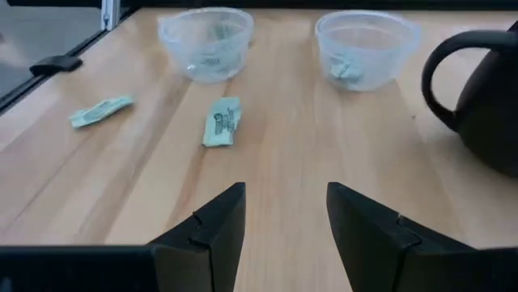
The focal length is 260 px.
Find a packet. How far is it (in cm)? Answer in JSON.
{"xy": [222, 122], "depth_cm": 24.7}
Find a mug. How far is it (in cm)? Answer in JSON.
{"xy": [486, 97], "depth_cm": 17.7}
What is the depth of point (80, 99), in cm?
28.8
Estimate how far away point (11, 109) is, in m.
0.278
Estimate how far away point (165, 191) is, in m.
0.197
